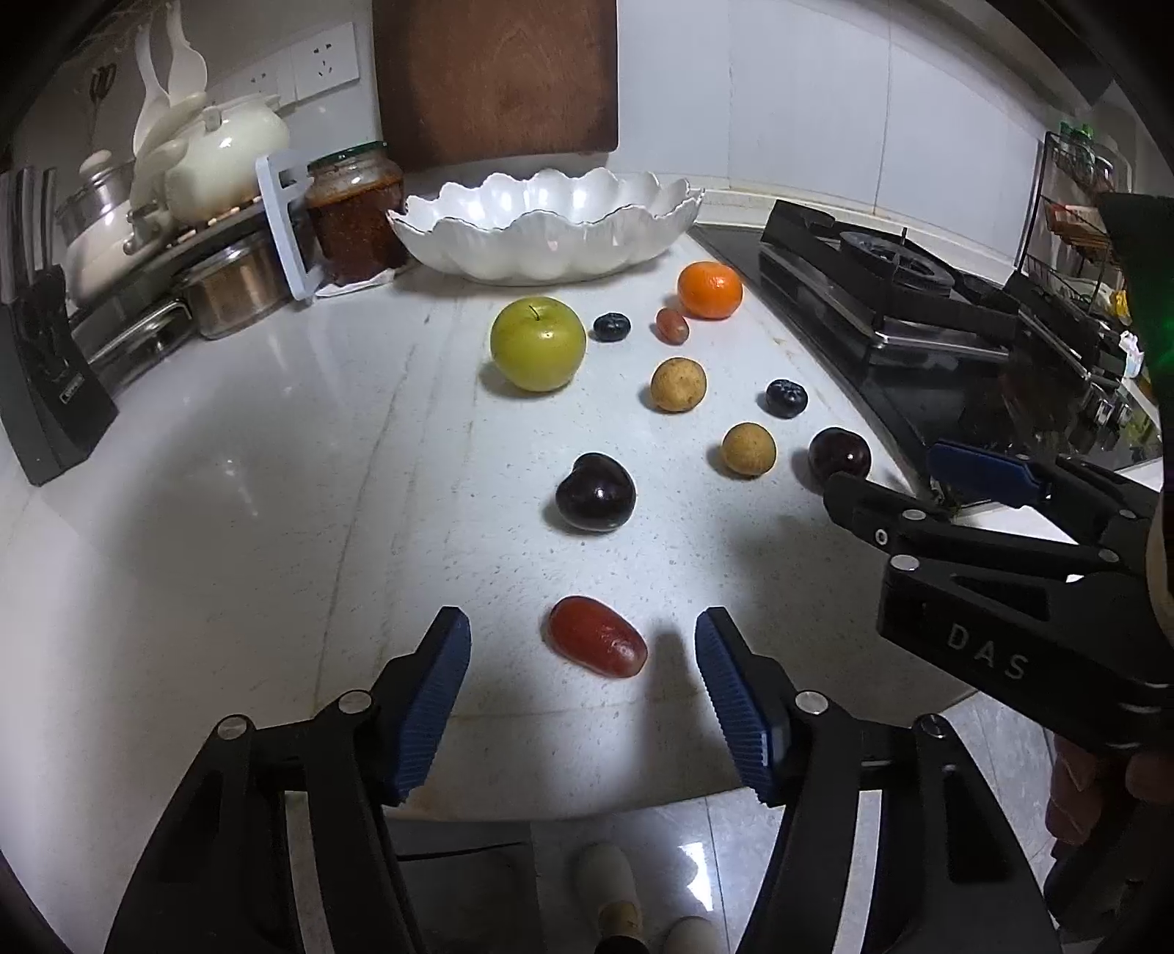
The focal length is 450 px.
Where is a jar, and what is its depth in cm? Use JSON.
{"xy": [352, 194], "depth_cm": 30.6}
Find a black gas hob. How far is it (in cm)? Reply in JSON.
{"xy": [943, 362], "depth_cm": 25.1}
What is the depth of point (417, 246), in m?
0.292
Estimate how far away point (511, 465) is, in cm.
19.5
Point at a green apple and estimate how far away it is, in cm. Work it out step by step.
Pixel: (536, 339)
Endpoints: (490, 344), (585, 344)
Span in the image = 585 - 490 = 95 px
True span ≈ 4.6 cm
Distance from the camera = focal length * true span / span in the image = 450 * 4.6 / 95 = 21.8 cm
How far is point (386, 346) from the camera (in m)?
0.283
